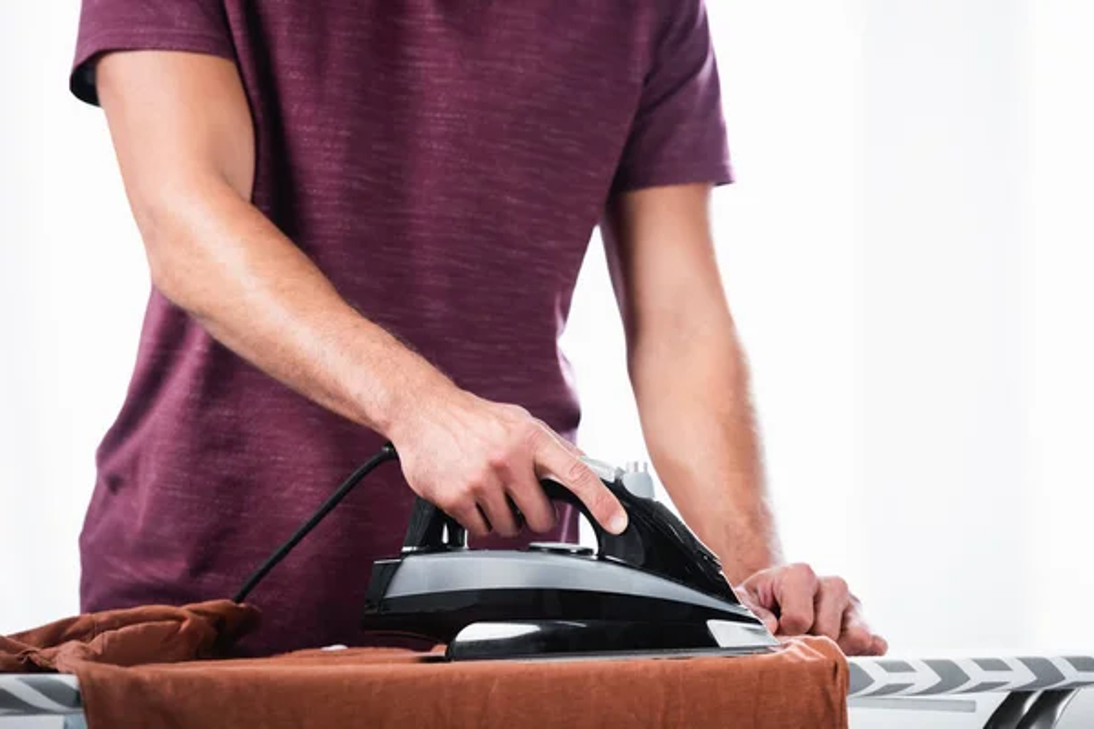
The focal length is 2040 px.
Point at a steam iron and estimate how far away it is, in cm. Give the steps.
Position in the image: (566, 587)
Opposite edges: (369, 584), (763, 624)
Size in the image = sqrt((763 - 369)**2 + (624 - 584)**2) = 396 px
Actual size ~ 27.5 cm
Distance from the camera = focal length * actual size / size in the image = 2040 * 27.5 / 396 = 141.7 cm
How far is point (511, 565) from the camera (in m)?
1.433
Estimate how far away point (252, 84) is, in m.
1.766
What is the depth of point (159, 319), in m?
1.806
